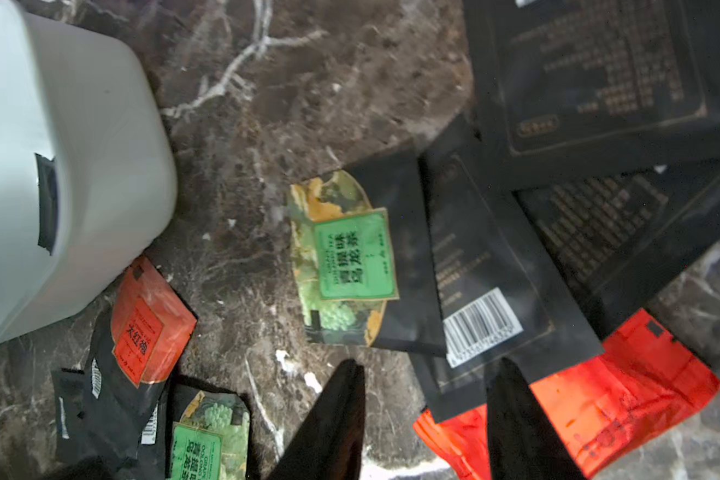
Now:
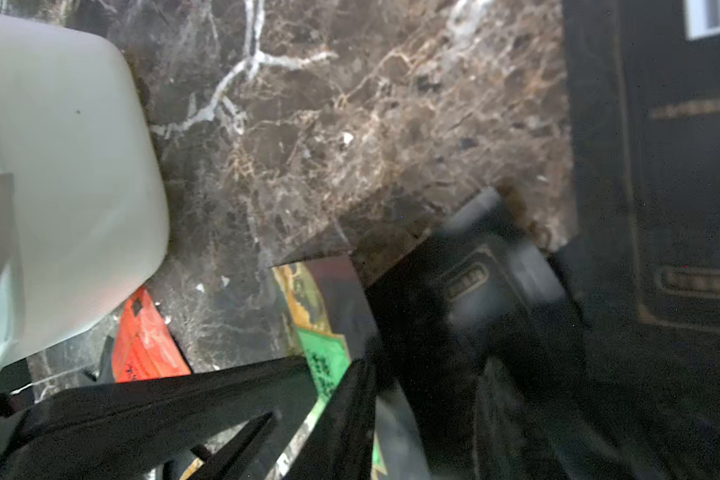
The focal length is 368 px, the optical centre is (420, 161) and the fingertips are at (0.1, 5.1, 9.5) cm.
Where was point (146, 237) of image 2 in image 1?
[161, 195]
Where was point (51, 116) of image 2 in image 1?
[89, 93]
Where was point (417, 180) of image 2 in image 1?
[385, 105]
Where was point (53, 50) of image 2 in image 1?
[86, 44]
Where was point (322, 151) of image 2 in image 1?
[317, 100]
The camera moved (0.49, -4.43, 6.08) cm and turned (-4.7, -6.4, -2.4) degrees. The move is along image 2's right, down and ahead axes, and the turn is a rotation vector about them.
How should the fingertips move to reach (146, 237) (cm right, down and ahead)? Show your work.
In image 1: (161, 195)
Lens distortion: small
Corrected for the turn = (161, 195) rotated by (4.7, 6.4, 2.4) degrees = (218, 154)
Shift in y = 154 - 237 = -83 px
Pixels from centre = 154 - 161 = -7 px
Depth = (focal length × move down - pixels from centre × move ahead) / shift = (368 × (-4.43) - (-7) × 6.08) / (-83) = (-1630.24 - (-42.56)) / (-83) = -1587.68 / (-83) = 19.1 cm
Right of the camera ≈ -14.2 cm
Down from the camera ≈ 3.7 cm
From the fingertips = (right, down, depth) - fingertips = (-14.2, 3.7, 19.1) - (0.1, 5.1, 9.5) = (-14.3, -1.4, 9.6) cm
Between the fingers? no
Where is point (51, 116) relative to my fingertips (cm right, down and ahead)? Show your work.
In image 1: (89, 93)
Lens distortion: small
Corrected for the turn = (89, 93) rotated by (4.7, 6.4, 2.4) degrees = (155, 56)
Shift in x = 155 - 51 = 104 px
Pixels from centre = 155 - 420 = -265 px
Depth = (focal length × move right - pixels from centre × move ahead) / shift = (368 × 0.49 - (-265) × 6.08) / 104 = (180.32 - (-1611.2)) / 104 = 1791.52 / 104 = 17.2 cm
Right of the camera = (x - centre x) × depth / focal length = (51 - 420) × 17.2 / 368 = -17.2 cm
Down from the camera = (y - centre y) × depth / focal length = (116 - 161) × 17.2 / 368 = -2.1 cm
From the fingertips = (right, down, depth) - fingertips = (-17.2, -2.1, 17.2) - (0.1, 5.1, 9.5) = (-17.3, -7.2, 7.7) cm
Between the fingers? no
